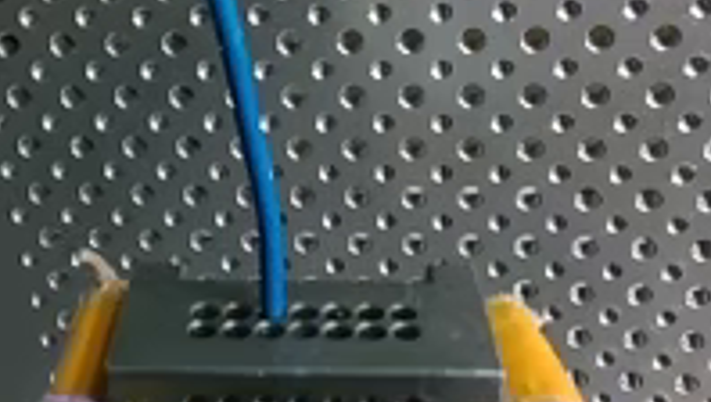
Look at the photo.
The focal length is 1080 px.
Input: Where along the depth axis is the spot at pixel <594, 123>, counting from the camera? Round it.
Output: 14 in.
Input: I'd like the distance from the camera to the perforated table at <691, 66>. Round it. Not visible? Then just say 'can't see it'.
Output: 14 in.
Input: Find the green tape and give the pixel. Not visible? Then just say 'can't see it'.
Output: can't see it
